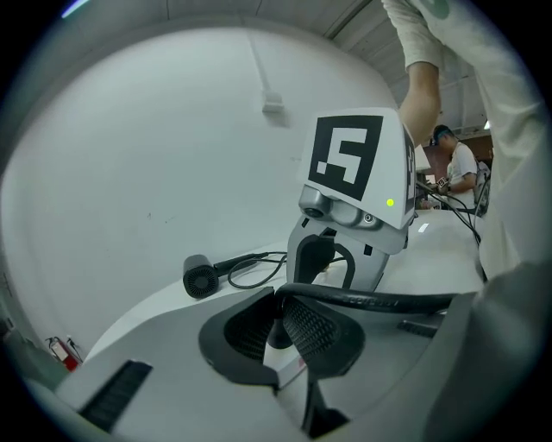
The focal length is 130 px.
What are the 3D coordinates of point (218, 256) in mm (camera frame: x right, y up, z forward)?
(-205, -127, 431)

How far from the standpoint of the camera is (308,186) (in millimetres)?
121

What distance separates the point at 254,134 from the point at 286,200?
290 mm

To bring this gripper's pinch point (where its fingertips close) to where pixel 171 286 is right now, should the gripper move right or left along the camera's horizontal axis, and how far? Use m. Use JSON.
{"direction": "left", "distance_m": 0.294}

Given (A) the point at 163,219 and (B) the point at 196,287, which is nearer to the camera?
(B) the point at 196,287

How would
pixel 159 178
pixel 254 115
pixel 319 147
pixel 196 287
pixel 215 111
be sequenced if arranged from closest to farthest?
1. pixel 319 147
2. pixel 196 287
3. pixel 159 178
4. pixel 215 111
5. pixel 254 115

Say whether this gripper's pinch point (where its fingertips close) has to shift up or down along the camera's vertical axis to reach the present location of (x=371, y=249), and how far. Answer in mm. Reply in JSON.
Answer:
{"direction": "up", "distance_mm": 26}

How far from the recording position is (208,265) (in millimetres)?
242

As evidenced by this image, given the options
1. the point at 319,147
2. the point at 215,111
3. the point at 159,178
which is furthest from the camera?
the point at 215,111

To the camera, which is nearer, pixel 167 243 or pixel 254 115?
pixel 167 243

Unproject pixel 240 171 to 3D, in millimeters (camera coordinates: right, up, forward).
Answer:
(-129, 177, 438)

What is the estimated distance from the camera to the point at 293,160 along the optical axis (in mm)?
509

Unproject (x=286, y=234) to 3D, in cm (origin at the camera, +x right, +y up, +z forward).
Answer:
(4.2, -5.4, 52.0)

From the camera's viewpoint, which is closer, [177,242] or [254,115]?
[177,242]

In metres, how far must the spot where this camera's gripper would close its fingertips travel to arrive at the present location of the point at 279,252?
0.287

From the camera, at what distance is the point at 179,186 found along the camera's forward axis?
368 mm

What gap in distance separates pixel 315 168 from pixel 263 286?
0.766 feet

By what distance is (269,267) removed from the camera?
32.2 cm

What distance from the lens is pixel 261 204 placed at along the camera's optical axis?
47.6 centimetres

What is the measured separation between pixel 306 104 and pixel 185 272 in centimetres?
82.4

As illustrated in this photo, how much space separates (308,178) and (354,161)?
1.73 inches

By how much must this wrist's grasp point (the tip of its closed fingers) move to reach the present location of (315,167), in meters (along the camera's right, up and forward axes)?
(0.029, 0.104, 0.005)

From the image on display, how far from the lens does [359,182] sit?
0.089 m

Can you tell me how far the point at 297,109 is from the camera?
1.632 feet

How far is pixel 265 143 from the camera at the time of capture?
46.1 cm

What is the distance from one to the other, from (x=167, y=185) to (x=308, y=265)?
1.578 feet

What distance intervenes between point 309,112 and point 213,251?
75.4 cm
